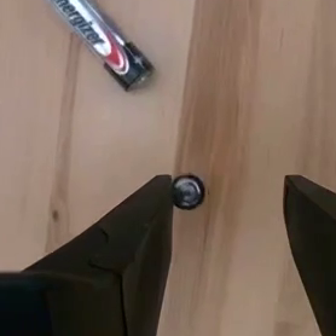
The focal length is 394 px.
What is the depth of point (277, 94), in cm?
14.8
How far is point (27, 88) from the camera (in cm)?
15.3
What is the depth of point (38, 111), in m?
0.153
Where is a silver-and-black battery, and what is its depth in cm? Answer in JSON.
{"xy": [98, 31], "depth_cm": 14.2}
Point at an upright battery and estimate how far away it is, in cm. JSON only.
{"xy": [188, 192], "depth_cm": 14.7}
